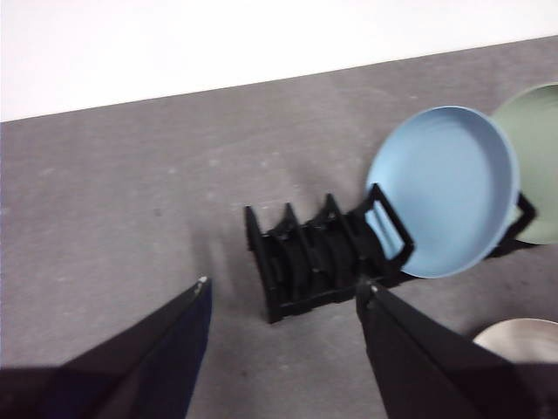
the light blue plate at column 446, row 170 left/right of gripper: right
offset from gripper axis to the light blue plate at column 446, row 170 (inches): 8 to the right; 2 down
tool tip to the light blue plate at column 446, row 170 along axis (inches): 14
